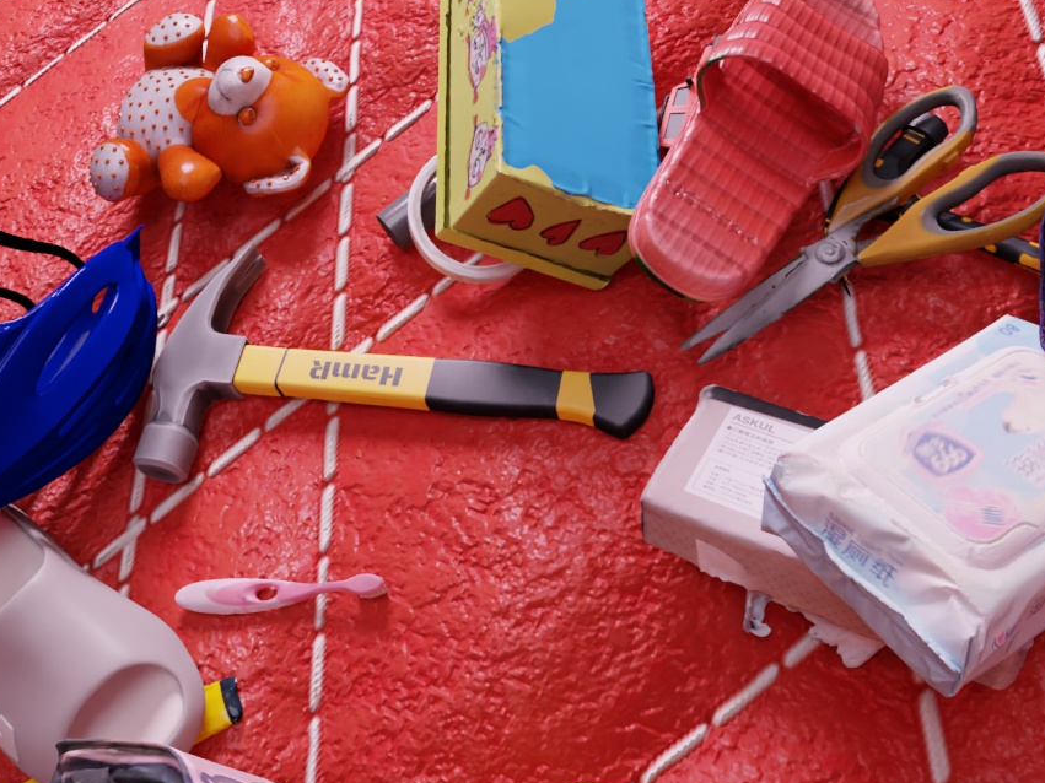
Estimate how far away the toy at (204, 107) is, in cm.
81.5
